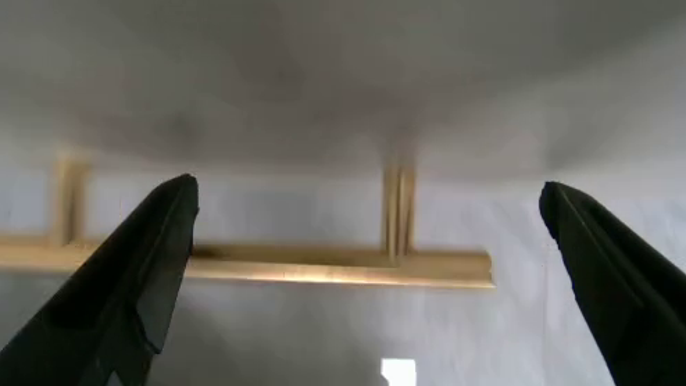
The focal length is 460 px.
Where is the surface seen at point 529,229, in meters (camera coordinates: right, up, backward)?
(0.235, -0.046, -0.571)

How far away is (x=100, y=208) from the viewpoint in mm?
554

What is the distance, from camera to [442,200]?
1.868 feet

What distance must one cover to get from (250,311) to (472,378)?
28.4cm

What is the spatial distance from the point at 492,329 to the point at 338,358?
0.19 metres

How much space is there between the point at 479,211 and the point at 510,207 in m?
0.04

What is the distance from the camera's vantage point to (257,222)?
22.21 inches

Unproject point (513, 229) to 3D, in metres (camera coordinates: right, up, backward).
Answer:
(0.214, -0.046, -0.571)

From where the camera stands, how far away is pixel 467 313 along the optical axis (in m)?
0.56

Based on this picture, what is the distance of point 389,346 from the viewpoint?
1.813 feet

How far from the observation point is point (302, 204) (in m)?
0.57

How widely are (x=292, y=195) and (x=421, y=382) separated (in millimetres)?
278

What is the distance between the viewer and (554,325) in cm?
56.4

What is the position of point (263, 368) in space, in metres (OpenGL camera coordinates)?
(-0.097, -0.216, -0.553)

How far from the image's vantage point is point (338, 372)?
1.806 ft

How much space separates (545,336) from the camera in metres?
0.56

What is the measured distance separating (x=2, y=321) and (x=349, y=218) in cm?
45.2
